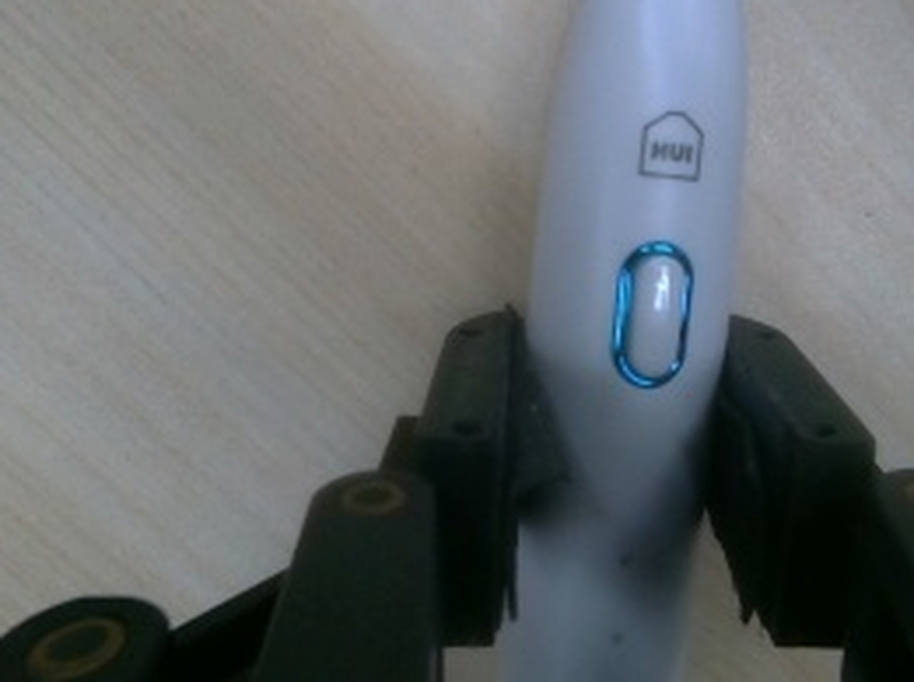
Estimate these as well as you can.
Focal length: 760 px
Need the blue-ringed button's length.
0.016 m
The blue-ringed button is how far from the camera?
0.082 m
distance from the toothbrush handle located at x=632, y=361 to the blue-ringed button located at x=656, y=313?
0.006 m
